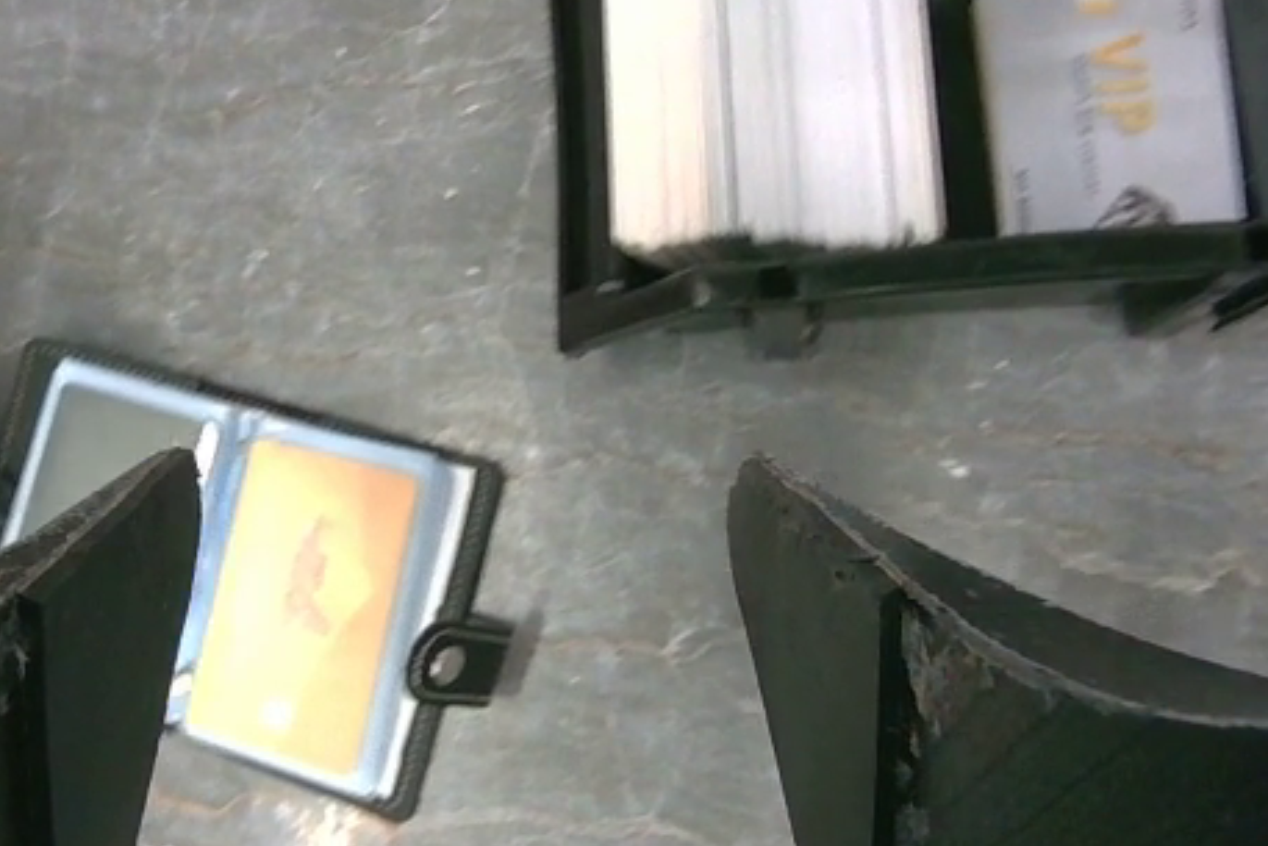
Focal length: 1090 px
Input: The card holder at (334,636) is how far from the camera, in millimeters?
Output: The camera is 309 millimeters from the card holder at (334,636).
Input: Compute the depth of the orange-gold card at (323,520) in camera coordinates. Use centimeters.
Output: Somewhere near 31.5 centimeters.
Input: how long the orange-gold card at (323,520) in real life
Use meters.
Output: I make the orange-gold card at (323,520) about 0.088 meters.
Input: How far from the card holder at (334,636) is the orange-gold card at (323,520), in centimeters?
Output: roughly 3.3 centimeters
